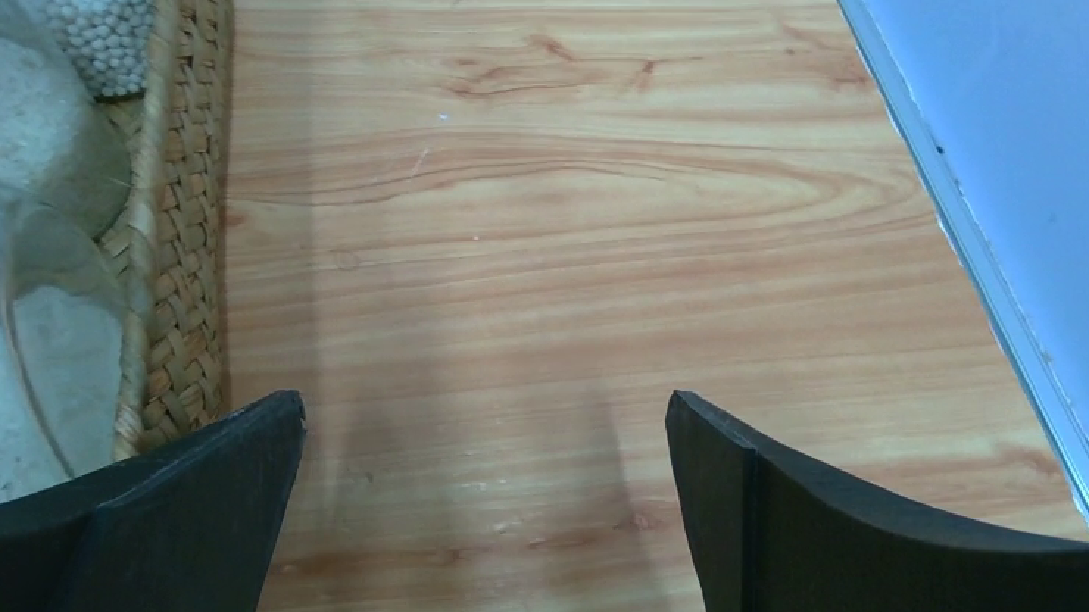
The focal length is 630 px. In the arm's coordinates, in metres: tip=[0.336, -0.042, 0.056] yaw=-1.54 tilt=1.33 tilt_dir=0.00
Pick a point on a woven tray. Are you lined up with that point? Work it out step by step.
Woven tray: pixel (159, 244)
Where the gripper would land if it went straight down: (467, 456)
Offset right in the image ≈ -0.082 m
Offset up in the image ≈ 0.040 m
Image right, in the arm's axes = (cos(yaw), sin(yaw)) = (cos(-1.54), sin(-1.54)) = (0.031, -1.000)
Image up, in the arm's axes = (-sin(yaw), cos(yaw)) = (1.000, 0.031)
Move = offset right · image right + offset up · image up = -0.082 · (0.031, -1.000) + 0.040 · (1.000, 0.031) = (0.037, 0.083) m
Target = tip + move = (0.336, -0.042) + (0.037, 0.083) = (0.373, 0.041) m
Length of the move = √(0.037² + 0.083²) = 0.091 m
Lined up (within 0.02 m)? 0.091 ≥ 0.02, so no
